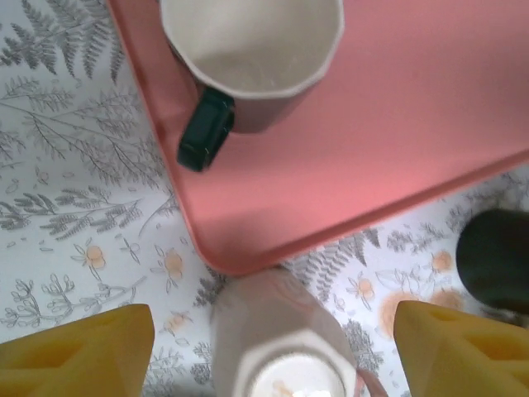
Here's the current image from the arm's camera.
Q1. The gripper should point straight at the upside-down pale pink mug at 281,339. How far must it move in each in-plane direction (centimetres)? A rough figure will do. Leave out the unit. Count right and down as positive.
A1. [0, 5]

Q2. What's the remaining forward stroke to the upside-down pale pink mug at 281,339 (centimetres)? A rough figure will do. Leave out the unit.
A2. 3

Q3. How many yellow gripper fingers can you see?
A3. Two fingers

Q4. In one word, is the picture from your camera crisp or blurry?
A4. Blurry

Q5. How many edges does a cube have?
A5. Twelve edges

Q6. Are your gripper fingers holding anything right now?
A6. No, they're empty.

